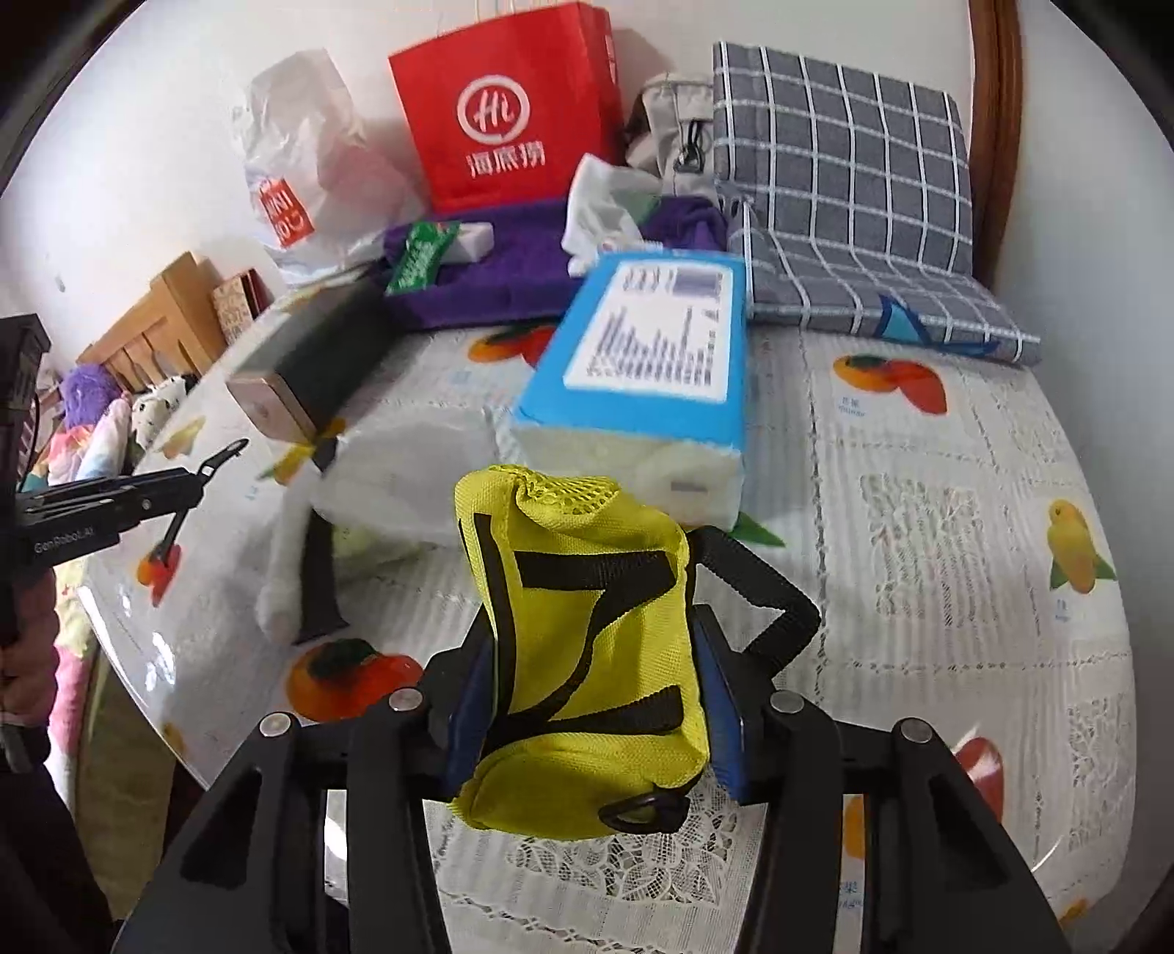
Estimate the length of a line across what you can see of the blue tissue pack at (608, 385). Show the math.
Physical size: about 8.6 cm
Opposite edges: (529, 382), (744, 391)
Size in the image = sqrt((744 - 529)^2 + (391 - 382)^2) = 215 px
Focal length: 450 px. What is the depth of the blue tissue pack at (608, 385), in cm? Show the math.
Distance = focal length * physical size / size in the image = 450 * 8.6 / 215 = 18.0 cm
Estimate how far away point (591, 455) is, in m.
0.172
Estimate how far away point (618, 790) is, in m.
0.088
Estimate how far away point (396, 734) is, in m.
0.065
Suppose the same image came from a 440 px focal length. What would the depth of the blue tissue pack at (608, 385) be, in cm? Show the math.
Distance = focal length * physical size / size in the image = 440 * 8.6 / 215 = 17.6 cm
